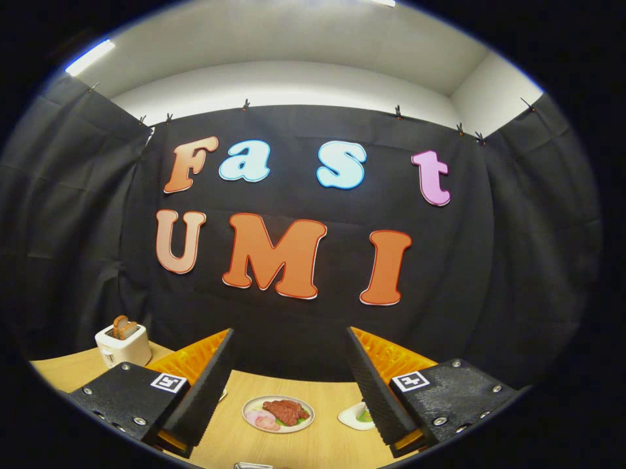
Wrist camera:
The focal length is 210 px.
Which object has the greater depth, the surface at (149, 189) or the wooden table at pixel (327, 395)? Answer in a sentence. The surface at (149, 189) is farther.
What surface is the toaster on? A light wooden table
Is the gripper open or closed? Open
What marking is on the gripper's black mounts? Each mount has a square black-and-white marker tag on it.
